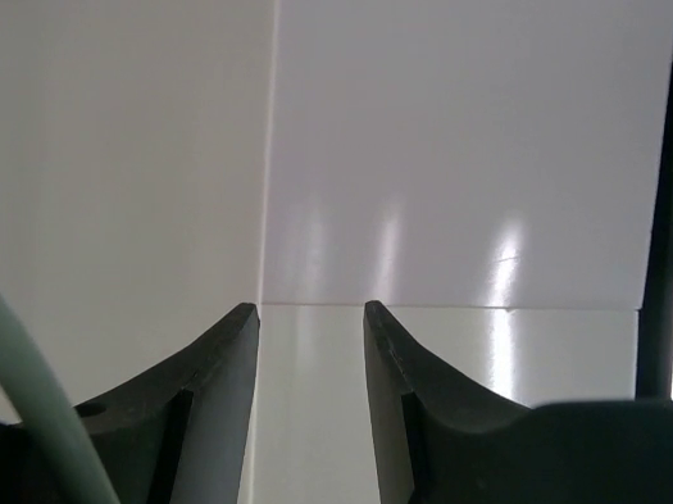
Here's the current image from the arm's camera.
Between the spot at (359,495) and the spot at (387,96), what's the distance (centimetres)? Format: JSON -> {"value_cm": 52.2}
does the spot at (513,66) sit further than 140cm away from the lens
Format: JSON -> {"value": false}
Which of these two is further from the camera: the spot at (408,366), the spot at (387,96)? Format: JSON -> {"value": "spot at (387,96)"}
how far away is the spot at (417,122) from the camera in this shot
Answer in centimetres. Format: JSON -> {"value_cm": 65.5}
